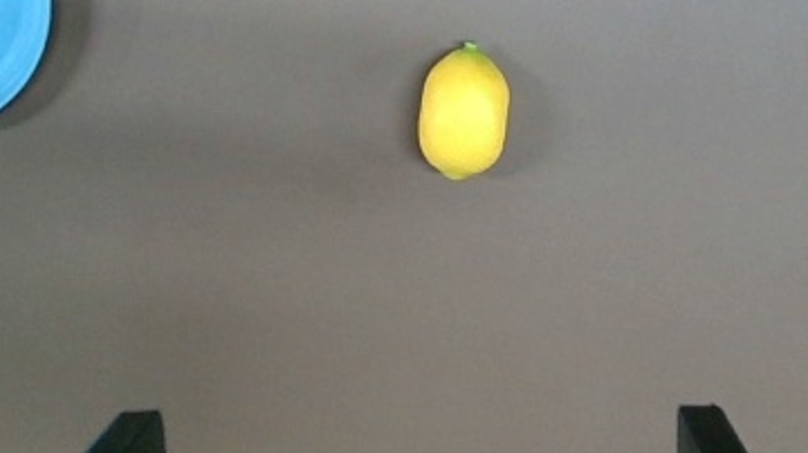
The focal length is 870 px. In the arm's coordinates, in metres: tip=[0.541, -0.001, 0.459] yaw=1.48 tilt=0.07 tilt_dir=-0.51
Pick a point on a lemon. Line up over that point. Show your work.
Lemon: at (463, 95)
Going straight down, the gripper lands at: (476, 82)
Error right in the image ≈ -0.009 m
Error up in the image ≈ -0.008 m
Image right, in the arm's axes = (cos(yaw), sin(yaw)) = (cos(1.48), sin(1.48)) = (0.091, 0.996)
Image up, in the arm's axes = (-sin(yaw), cos(yaw)) = (-0.996, 0.091)
Move = error right * image right + error up * image up = -0.009 * (0.091, 0.996) + (-0.008) * (-0.996, 0.091) = (0.007, -0.010) m
Goal = tip + move = (0.541, -0.001) + (0.007, -0.010) = (0.548, -0.011) m
Length of the move = sqrt(0.007^2 + (-0.010)^2) = 0.012 m
Lined up before moving (within 0.02 m)? 0.012 < 0.02, so yes
